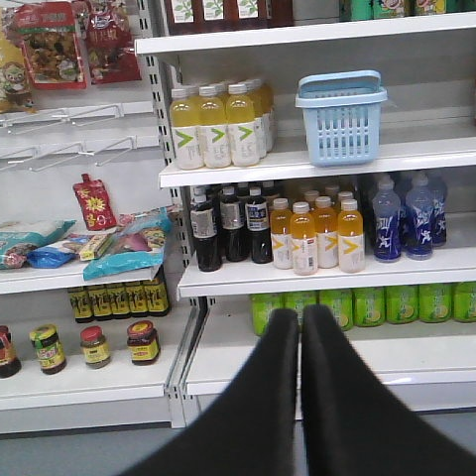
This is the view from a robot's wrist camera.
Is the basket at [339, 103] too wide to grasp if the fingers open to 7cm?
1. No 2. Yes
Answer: 2.
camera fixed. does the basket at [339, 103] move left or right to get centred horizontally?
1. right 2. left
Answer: 2.
